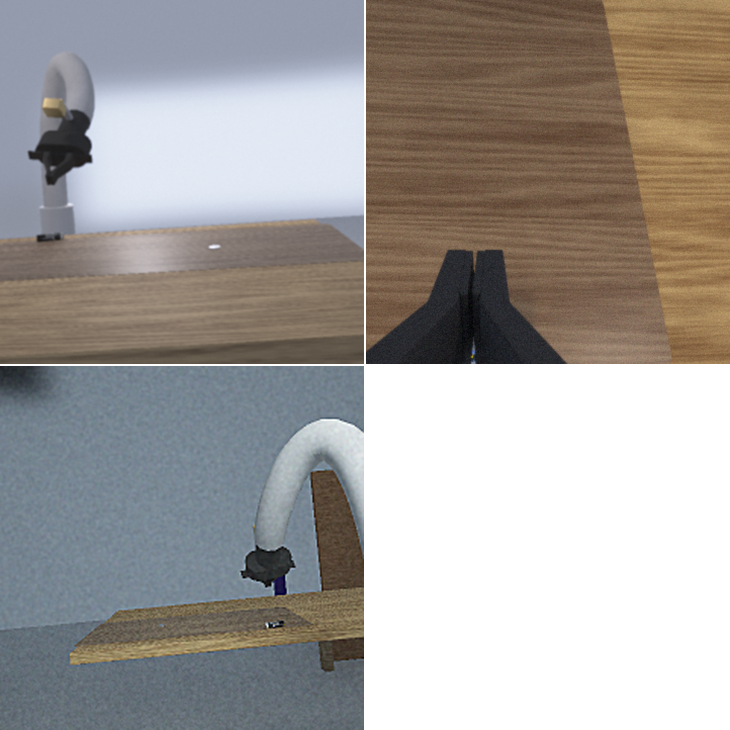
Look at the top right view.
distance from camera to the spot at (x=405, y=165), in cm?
26.8cm
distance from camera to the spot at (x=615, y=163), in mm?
298mm
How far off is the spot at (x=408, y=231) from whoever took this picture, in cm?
24.9cm
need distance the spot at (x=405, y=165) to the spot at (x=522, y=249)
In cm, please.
8.6cm
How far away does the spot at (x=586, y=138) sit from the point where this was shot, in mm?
303mm
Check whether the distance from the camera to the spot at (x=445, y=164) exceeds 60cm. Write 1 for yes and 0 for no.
0
